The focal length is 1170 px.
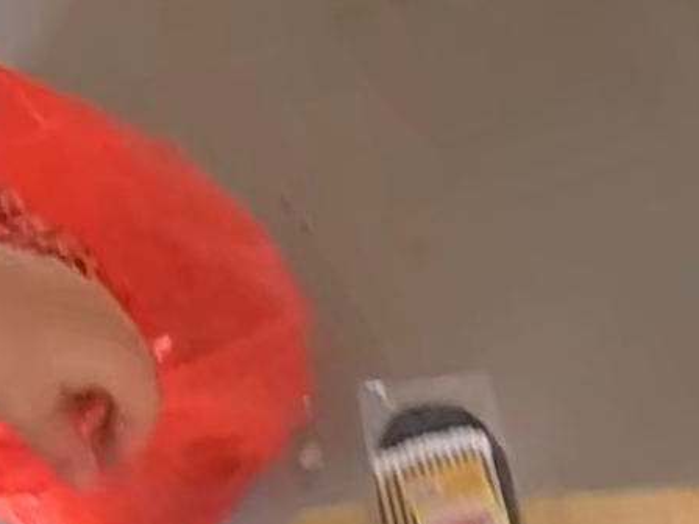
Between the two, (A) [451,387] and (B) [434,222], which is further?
(B) [434,222]

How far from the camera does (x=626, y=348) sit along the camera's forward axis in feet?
5.696

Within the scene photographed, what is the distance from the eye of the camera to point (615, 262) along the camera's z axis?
170.8 centimetres

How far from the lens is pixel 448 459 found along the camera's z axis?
0.556 metres

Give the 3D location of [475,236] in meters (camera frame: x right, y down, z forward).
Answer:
(0.165, -0.031, 1.669)

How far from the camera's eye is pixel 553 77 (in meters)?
1.562

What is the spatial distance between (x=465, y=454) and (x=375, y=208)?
108.8 centimetres

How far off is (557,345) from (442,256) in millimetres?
216

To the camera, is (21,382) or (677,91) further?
(677,91)

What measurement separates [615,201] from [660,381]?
270 mm

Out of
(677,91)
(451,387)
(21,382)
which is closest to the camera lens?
(21,382)

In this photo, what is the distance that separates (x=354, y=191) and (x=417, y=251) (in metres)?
0.132

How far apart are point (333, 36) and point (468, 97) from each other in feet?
0.690

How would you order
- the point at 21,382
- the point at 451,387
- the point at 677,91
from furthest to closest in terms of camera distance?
the point at 677,91 → the point at 451,387 → the point at 21,382

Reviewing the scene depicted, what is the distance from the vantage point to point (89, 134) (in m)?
1.001

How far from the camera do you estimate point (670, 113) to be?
161.7cm

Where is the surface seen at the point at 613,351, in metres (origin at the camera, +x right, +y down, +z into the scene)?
(0.364, 0.132, 1.736)

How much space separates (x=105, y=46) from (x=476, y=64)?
46.4 centimetres

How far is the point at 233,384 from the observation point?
86.0cm

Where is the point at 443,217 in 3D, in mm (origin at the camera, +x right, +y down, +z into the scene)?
(122, -57, 1651)

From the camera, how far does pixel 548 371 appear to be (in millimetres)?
1743

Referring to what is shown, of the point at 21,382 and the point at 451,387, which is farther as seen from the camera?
the point at 451,387

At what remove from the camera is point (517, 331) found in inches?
68.20
